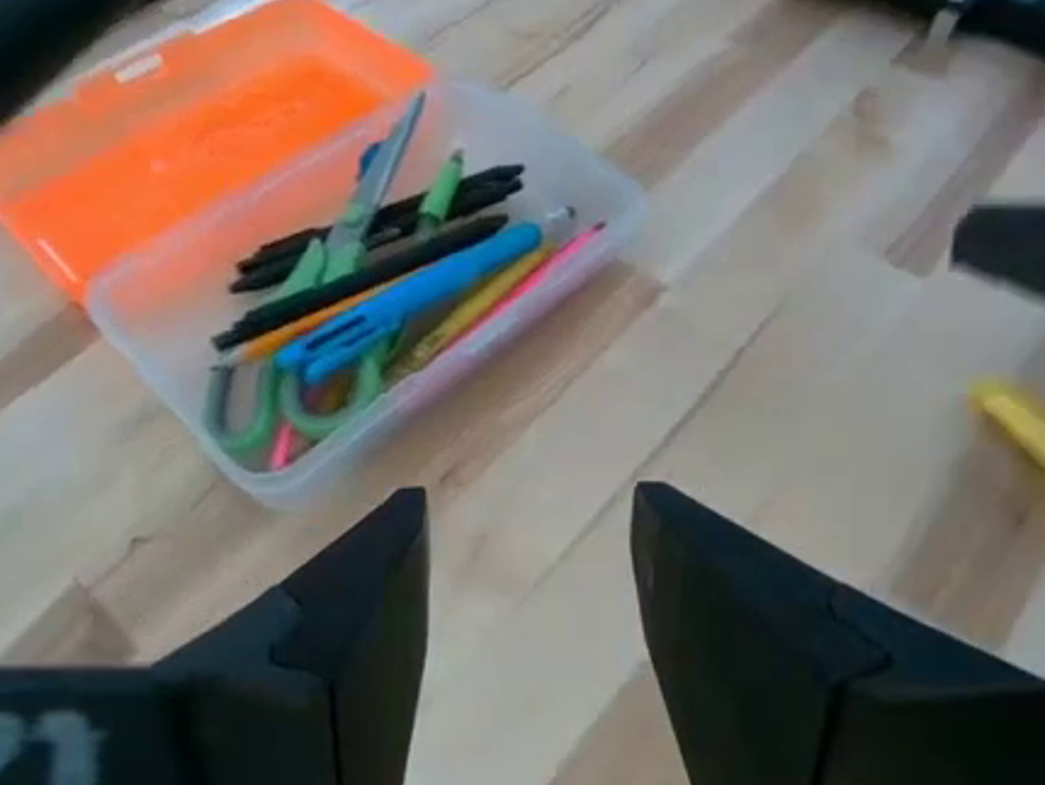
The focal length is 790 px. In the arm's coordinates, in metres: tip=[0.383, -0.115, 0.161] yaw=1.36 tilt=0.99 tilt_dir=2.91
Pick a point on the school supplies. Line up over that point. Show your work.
School supplies: at (390, 295)
Spot straight below the gripper: (490, 773)
Error right in the picture ≈ -0.038 m
Error up in the picture ≈ 0.163 m
Picture right, in the arm's axes = (cos(yaw), sin(yaw)) = (cos(1.36), sin(1.36)) = (0.209, 0.978)
Picture up, in the arm's axes = (-sin(yaw), cos(yaw)) = (-0.978, 0.209)
Move = error right × picture right + error up × picture up = -0.038 × (0.209, 0.978) + 0.163 × (-0.978, 0.209) = (-0.167, -0.003) m
Target = tip + move = (0.383, -0.115) + (-0.167, -0.003) = (0.216, -0.118) m
Length of the move = √((-0.167)² + (-0.003)²) = 0.167 m
Lined up to begin with (within 0.02 m)? 0.167 ≥ 0.02, so no
